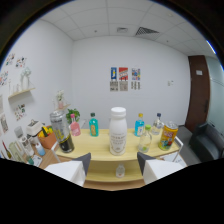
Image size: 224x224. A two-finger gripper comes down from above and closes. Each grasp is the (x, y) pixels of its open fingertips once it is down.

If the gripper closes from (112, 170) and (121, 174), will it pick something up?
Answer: No

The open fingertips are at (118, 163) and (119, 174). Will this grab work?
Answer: Yes

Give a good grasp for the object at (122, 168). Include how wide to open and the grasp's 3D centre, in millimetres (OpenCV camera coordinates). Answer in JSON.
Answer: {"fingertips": [[112, 168], [128, 169]], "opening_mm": 65, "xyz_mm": [36, 231, 300]}

